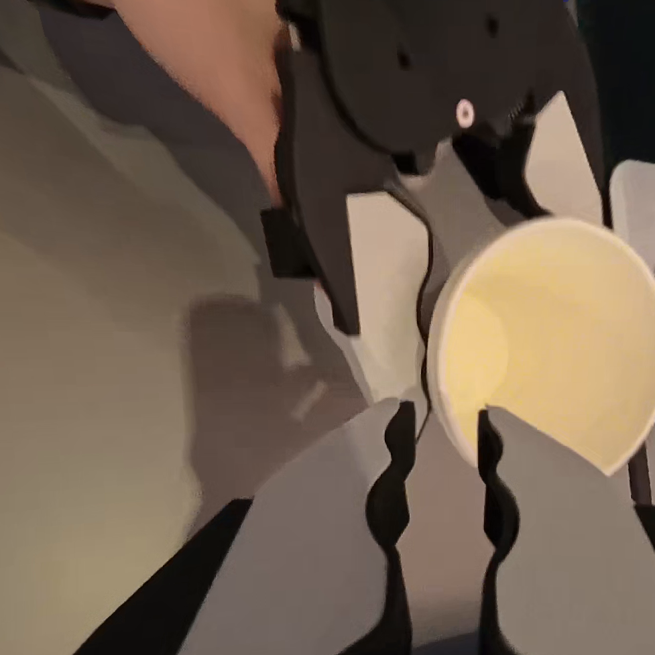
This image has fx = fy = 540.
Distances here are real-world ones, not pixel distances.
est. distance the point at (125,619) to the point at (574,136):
192 mm
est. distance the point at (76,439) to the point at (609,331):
275 mm
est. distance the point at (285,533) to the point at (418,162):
120 mm
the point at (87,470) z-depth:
316 mm
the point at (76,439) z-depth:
318 mm
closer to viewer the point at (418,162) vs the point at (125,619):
the point at (125,619)
